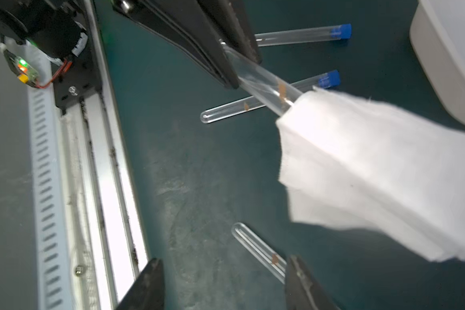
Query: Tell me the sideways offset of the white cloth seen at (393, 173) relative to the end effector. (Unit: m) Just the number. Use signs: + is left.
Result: -0.054
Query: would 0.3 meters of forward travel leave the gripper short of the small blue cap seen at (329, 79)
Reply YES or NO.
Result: NO.
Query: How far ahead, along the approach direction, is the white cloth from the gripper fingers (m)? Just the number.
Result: 0.007
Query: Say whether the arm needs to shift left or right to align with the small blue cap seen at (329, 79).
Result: right
